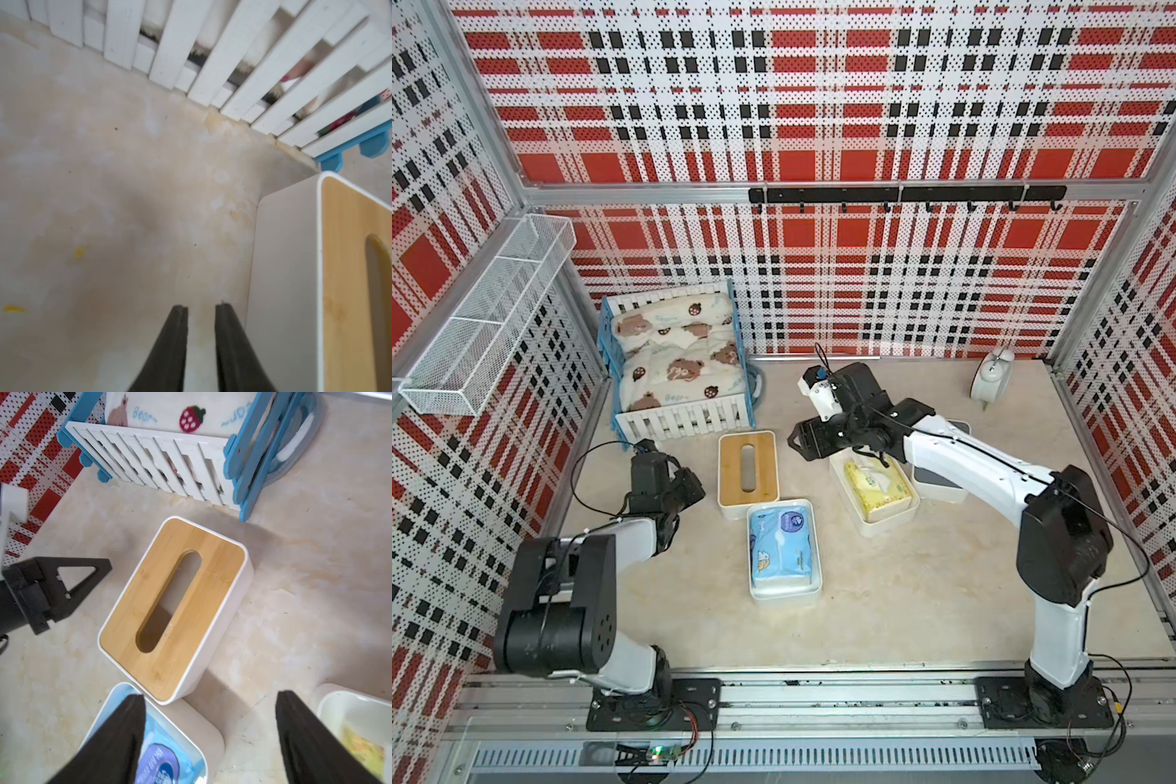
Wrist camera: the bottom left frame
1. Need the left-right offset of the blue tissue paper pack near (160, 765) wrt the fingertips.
4 centimeters left
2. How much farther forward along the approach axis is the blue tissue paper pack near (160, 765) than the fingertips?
5 centimeters
